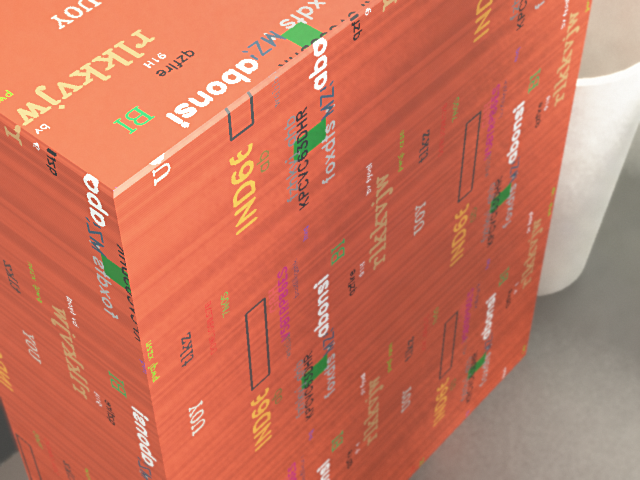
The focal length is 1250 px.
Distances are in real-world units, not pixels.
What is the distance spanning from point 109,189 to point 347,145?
0.07 m

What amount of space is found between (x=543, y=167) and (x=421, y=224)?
0.06 meters

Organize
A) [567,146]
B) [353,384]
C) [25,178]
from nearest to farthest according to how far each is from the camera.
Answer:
[25,178]
[353,384]
[567,146]

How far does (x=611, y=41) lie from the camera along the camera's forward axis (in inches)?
16.55

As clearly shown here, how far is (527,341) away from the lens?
43.0 cm

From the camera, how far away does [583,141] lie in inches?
15.28

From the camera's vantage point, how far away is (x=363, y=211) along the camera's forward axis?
28.1cm

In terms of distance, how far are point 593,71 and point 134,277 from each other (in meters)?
0.25

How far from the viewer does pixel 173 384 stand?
25.3 cm

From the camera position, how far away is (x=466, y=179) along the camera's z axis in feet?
1.04

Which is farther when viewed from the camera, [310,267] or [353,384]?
[353,384]

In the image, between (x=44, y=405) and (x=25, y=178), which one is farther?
(x=44, y=405)

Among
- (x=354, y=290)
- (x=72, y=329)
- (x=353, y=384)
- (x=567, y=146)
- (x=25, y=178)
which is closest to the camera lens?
(x=25, y=178)

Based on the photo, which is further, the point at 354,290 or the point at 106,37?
the point at 354,290

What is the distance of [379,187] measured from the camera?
0.923ft

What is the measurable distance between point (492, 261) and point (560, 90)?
0.181 ft

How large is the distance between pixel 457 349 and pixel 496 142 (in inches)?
3.20

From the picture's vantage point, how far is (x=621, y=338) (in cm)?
44.2

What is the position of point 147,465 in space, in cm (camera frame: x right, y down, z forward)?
(-3.8, 5.0, 27.5)

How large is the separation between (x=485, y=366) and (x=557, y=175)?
7.3cm

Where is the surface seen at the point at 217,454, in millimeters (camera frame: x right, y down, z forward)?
(-23, 49, 285)

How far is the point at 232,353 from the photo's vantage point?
0.874 feet

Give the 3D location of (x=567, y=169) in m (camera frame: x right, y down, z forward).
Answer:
(0.079, -0.022, 0.398)
